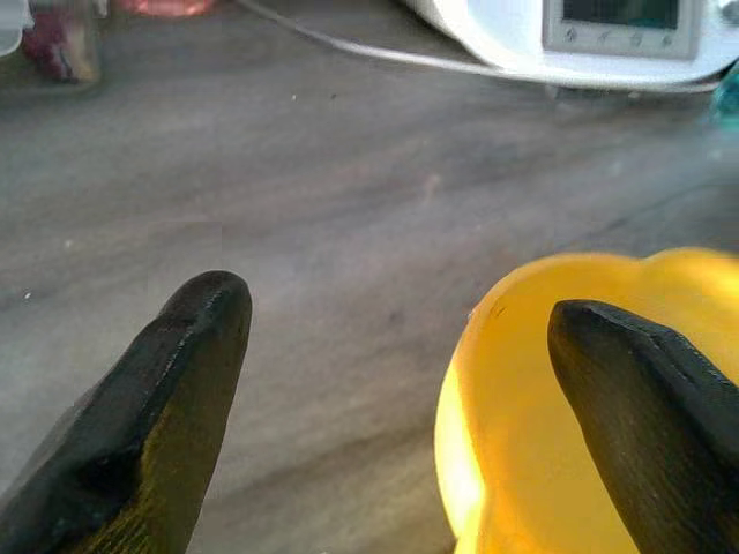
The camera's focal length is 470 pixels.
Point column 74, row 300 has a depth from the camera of 170 mm.
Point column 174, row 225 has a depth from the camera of 199 mm.
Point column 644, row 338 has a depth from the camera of 76 mm.
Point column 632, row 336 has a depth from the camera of 77 mm.
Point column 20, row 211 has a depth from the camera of 193 mm.
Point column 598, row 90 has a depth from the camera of 334 mm.
